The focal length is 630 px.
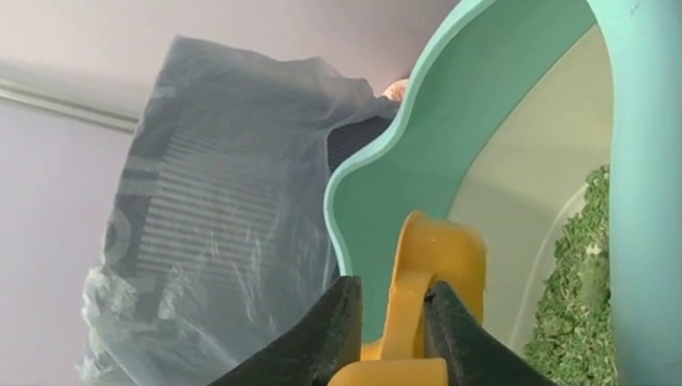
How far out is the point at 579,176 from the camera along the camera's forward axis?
395 millimetres

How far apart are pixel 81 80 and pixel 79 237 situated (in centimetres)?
23.0

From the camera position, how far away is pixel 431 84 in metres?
0.33

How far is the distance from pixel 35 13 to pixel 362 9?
41.8 cm

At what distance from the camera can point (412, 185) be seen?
1.366 feet

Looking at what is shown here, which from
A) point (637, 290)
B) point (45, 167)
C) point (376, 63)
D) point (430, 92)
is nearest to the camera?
point (637, 290)

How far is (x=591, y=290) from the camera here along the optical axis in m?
0.35

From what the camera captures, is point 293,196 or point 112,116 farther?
point 112,116

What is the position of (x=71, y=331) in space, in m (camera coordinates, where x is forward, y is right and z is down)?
(0.930, -0.382, 0.199)

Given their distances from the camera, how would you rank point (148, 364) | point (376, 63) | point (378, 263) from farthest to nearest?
point (376, 63), point (148, 364), point (378, 263)

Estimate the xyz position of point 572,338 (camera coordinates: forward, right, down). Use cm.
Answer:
(36.6, 14.1, 8.8)

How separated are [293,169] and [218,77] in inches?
3.66

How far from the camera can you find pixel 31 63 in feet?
3.07

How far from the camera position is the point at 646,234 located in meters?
0.12

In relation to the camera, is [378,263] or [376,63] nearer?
[378,263]

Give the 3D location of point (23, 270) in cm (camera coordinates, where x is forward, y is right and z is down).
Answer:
(93.9, -45.0, 11.2)

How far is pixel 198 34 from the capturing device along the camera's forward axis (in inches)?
30.59

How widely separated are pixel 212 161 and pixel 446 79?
6.87 inches

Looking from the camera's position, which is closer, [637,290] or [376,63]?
[637,290]

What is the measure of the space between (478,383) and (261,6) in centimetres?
66.7

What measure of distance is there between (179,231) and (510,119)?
0.22 m

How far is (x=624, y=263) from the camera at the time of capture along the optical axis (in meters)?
0.12

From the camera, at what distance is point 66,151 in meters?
1.00
